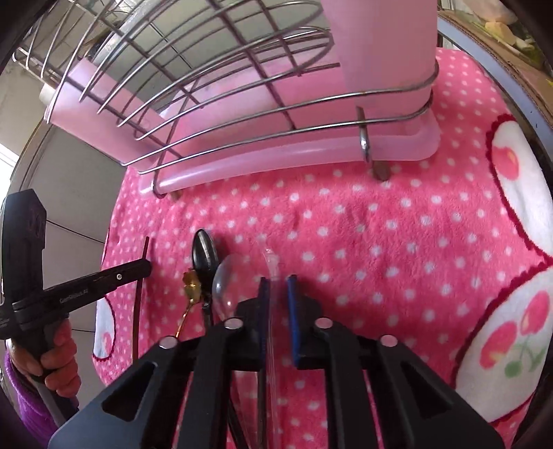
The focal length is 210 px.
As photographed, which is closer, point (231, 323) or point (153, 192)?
point (231, 323)

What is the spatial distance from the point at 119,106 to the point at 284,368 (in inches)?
9.13

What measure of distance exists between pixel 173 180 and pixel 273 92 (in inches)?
4.58

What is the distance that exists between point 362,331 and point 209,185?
0.556 ft

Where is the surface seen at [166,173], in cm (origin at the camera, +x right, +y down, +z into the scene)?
(-9.9, -4.8, 16.6)

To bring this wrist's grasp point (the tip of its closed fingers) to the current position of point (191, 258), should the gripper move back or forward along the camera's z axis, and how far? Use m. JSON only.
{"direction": "forward", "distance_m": 0.028}

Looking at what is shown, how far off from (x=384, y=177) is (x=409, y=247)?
0.049 m

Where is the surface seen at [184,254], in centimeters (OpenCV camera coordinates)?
(-8.2, 2.4, 17.5)

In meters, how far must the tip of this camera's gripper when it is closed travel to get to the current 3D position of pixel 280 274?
0.008

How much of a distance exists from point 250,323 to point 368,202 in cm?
9.9

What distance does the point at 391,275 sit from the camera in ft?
0.352

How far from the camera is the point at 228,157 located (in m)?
0.141

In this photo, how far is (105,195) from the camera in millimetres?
677

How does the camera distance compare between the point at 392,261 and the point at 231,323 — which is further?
the point at 392,261

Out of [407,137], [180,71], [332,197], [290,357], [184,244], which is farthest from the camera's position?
[180,71]

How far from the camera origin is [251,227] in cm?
15.5

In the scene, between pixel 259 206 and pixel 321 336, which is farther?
pixel 259 206

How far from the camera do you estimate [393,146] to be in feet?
0.316

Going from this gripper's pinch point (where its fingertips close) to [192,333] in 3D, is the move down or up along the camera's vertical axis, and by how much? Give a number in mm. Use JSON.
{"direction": "down", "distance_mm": 49}

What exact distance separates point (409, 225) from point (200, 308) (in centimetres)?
15.9

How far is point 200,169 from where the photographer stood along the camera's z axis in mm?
148

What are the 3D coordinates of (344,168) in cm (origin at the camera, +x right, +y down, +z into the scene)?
(4.7, -4.2, 14.0)

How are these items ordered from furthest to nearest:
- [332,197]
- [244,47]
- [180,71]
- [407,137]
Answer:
[180,71] > [332,197] > [407,137] > [244,47]

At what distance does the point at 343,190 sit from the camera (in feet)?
0.444

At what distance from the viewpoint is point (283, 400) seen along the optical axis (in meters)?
0.106

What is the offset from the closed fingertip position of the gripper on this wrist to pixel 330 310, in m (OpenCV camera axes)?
(0.030, 0.011, -0.015)

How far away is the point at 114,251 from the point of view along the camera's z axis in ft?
0.750
